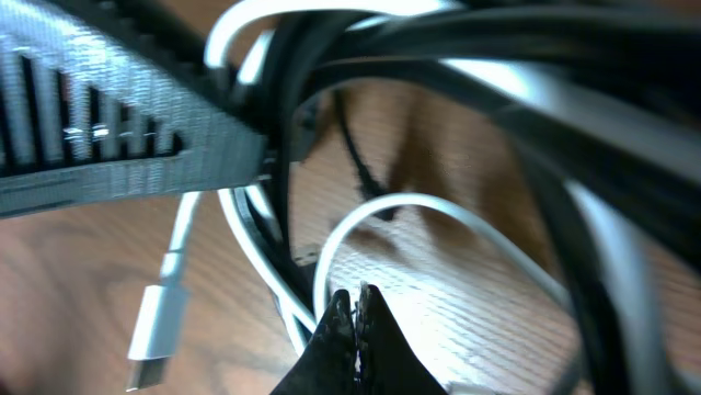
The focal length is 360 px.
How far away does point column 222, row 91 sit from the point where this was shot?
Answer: 0.071 m.
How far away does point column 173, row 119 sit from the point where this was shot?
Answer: 0.067 m.
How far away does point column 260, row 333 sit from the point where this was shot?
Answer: 0.202 m.
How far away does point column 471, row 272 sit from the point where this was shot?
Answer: 0.154 m.
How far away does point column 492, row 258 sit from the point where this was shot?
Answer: 0.150 m.
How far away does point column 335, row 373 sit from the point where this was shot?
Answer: 0.062 m.
